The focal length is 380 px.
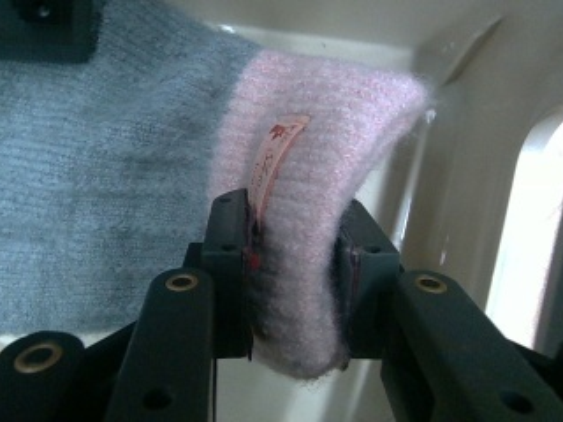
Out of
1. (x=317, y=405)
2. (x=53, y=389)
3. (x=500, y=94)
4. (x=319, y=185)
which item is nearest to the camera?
(x=53, y=389)

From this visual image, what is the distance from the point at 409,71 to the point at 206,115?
9.3cm

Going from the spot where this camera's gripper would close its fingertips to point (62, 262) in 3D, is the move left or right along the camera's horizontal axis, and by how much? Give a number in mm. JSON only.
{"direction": "left", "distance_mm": 62}

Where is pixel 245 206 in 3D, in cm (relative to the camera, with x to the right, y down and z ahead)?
(-0.9, -0.1, 9.3)

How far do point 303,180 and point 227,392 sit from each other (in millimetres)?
114

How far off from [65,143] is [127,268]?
4.2cm

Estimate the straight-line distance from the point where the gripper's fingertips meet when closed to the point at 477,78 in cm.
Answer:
9.3

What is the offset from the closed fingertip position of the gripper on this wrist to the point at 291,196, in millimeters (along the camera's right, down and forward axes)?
(2, -10, -25)

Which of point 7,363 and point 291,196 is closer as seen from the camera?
point 7,363

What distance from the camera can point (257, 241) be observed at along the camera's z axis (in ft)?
0.296

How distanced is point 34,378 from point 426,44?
0.558ft

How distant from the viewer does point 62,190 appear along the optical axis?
0.105 m

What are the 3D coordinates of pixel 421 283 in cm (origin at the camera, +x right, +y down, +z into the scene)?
(2.6, 1.3, 7.3)

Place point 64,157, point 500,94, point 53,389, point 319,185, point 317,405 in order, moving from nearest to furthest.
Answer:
point 53,389 < point 319,185 < point 64,157 < point 500,94 < point 317,405

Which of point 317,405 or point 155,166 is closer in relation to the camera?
point 155,166

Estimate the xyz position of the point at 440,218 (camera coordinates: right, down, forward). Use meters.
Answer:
(0.060, 0.003, 0.151)

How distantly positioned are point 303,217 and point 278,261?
0.037ft

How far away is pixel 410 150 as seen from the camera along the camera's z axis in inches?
6.26

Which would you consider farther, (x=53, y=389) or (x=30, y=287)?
(x=30, y=287)

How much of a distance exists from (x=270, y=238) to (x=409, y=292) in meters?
0.033

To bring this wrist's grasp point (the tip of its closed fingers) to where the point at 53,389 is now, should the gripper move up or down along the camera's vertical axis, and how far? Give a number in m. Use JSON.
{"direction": "down", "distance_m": 0.016}

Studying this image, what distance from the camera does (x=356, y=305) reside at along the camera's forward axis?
76mm

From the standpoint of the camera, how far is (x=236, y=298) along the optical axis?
72 millimetres

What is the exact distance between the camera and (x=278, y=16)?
6.37 inches

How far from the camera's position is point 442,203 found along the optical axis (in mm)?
152

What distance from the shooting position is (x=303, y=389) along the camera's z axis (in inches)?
6.21

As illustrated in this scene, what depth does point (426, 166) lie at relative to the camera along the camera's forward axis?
156 millimetres
